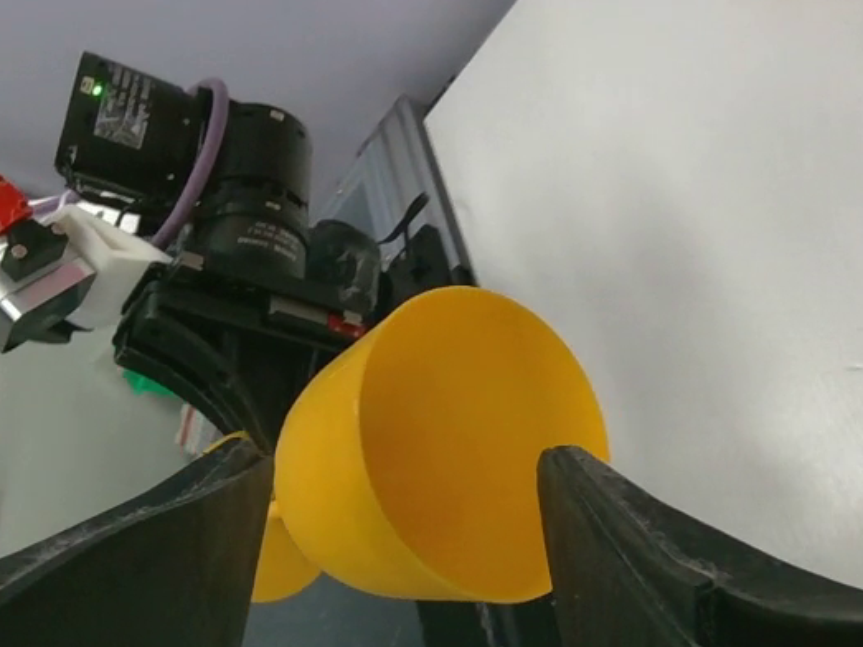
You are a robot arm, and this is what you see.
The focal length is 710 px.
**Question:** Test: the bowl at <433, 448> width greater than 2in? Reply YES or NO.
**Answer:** YES

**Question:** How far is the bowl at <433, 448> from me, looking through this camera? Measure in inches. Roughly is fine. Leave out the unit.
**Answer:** 7

